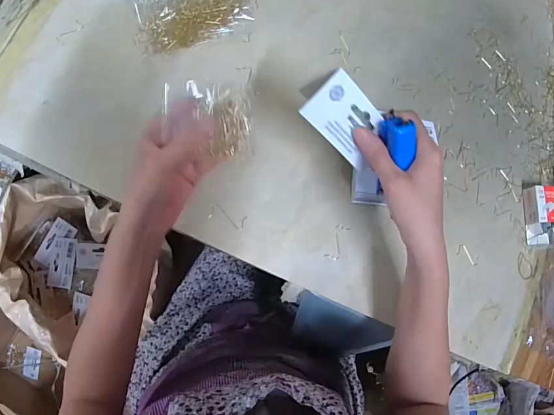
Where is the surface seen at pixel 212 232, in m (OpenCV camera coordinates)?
(-0.067, 0.026, 0.414)

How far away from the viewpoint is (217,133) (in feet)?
1.22

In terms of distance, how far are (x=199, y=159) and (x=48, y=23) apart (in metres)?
0.28

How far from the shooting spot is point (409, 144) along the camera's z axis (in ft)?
1.06

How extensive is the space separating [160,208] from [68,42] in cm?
25.1

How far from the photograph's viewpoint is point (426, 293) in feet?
1.10

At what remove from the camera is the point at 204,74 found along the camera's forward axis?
0.43m

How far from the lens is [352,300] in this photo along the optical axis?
1.428ft

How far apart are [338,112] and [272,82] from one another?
15.2cm

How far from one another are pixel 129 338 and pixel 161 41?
328 millimetres

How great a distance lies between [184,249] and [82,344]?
1.128 ft

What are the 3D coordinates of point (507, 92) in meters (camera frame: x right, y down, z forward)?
(0.361, -0.169, 0.522)

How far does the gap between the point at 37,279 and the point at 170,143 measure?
1.778ft

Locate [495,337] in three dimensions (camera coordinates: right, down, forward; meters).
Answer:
(0.305, 0.171, 0.466)

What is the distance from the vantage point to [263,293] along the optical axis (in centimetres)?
62.0

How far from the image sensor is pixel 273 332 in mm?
554

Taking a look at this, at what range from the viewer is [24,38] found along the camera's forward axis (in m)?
0.39

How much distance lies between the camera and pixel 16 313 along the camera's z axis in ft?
1.73
